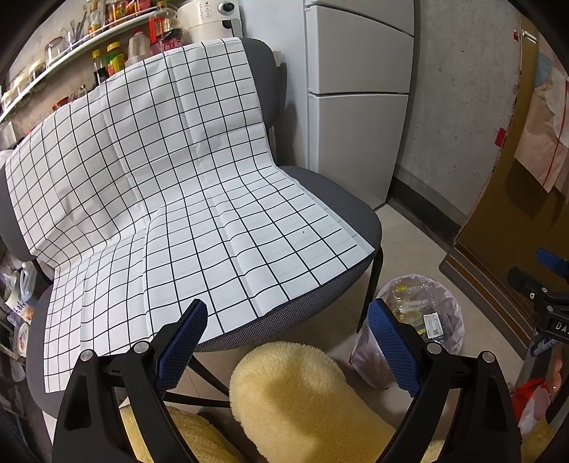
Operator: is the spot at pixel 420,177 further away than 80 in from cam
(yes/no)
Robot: No.
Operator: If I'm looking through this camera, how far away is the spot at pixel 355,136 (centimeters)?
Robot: 63.6
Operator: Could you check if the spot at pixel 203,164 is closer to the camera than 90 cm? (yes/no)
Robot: Yes.
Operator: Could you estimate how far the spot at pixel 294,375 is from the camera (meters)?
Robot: 0.227
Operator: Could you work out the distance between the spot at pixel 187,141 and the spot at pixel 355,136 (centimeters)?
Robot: 51.5
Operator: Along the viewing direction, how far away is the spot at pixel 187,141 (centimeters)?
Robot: 40.7
